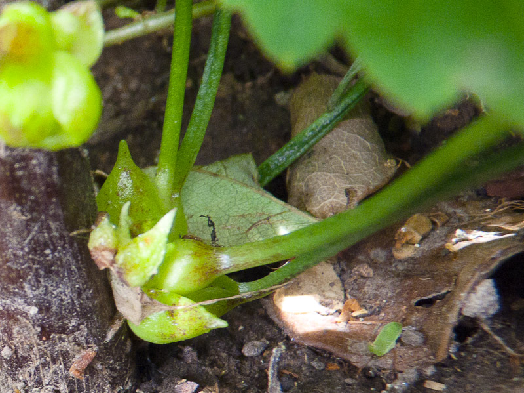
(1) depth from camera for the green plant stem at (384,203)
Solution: 7.9 centimeters
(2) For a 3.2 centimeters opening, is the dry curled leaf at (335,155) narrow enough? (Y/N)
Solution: Y
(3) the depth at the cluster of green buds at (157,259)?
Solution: 8.2 centimeters
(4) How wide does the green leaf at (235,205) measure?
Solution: 1.6 centimeters
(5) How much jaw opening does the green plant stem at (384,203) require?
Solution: 0.4 centimeters
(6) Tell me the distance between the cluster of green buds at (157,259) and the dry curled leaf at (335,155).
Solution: 4.4 centimeters
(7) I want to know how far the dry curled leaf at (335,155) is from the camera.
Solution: 11.2 centimeters
